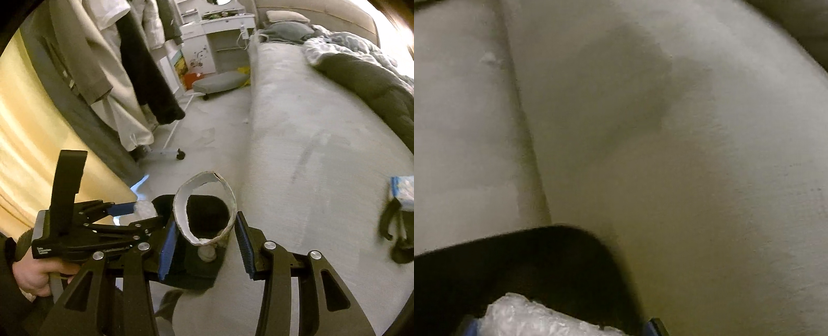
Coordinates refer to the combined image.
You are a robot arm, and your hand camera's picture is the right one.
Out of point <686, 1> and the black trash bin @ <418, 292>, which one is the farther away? point <686, 1>
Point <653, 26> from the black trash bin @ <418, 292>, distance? 12.4 inches
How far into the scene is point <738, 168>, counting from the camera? 8.2 inches
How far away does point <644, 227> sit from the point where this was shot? 10.3 inches
